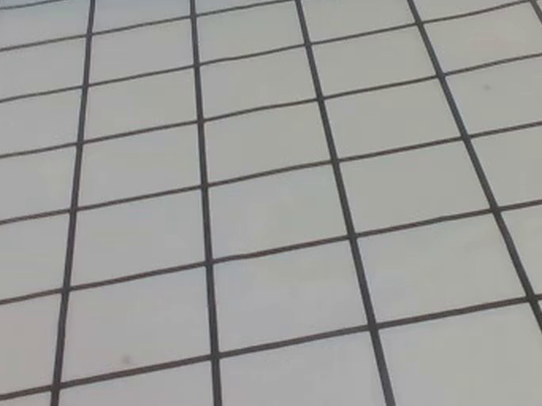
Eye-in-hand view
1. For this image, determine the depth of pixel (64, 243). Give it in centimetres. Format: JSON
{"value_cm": 29.1}
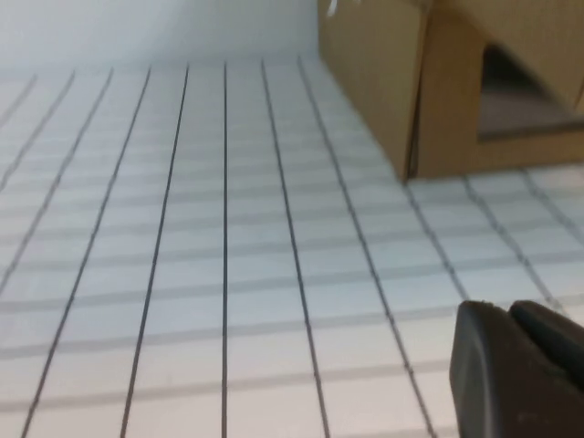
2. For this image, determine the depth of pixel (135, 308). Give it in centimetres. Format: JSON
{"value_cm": 29.1}
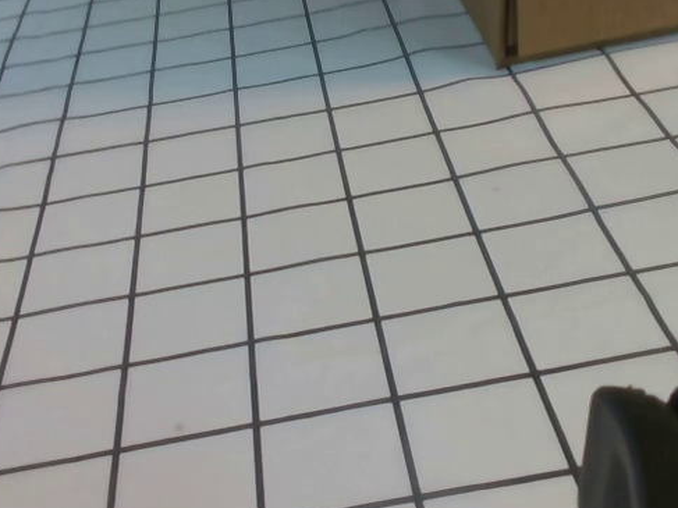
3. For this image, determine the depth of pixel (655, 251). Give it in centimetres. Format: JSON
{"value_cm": 27.3}
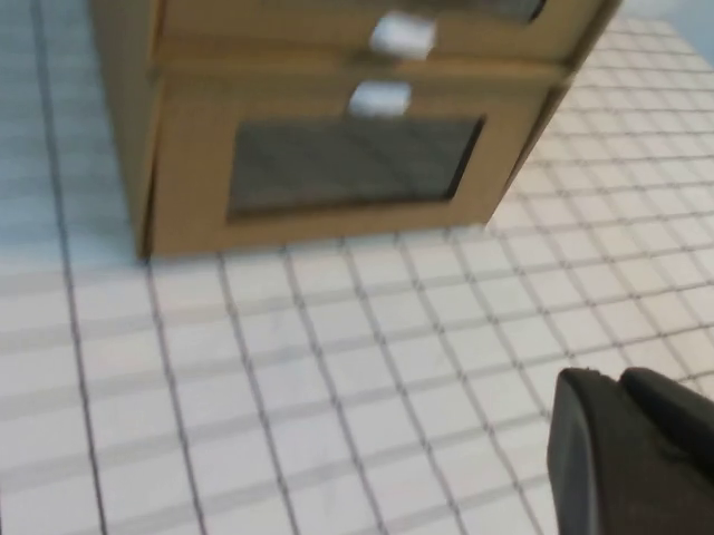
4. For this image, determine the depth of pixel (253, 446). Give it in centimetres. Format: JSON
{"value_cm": 36.2}
